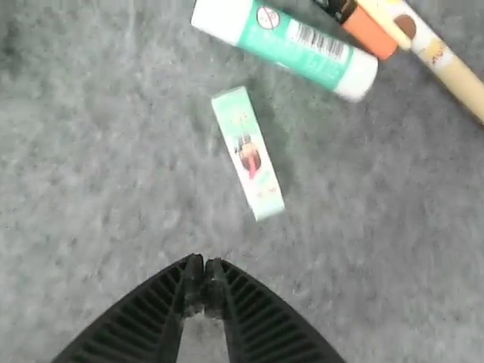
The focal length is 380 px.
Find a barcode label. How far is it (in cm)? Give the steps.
Position in the image: (300, 33)
Edges: (288, 28), (346, 53)
Size in pixels = √((346 - 288)² + (53 - 28)²) = 63 px
Physical size ≈ 2.7 cm
Distance from the camera = focal length × physical size / size in pixels = 380 × 2.7 / 63 = 16.3 cm
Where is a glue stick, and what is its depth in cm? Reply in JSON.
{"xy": [247, 25], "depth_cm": 16.2}
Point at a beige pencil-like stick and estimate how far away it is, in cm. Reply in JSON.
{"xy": [452, 72], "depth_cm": 18.2}
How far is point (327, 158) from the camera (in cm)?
19.8
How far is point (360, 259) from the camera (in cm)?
21.6
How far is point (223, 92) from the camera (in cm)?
18.6
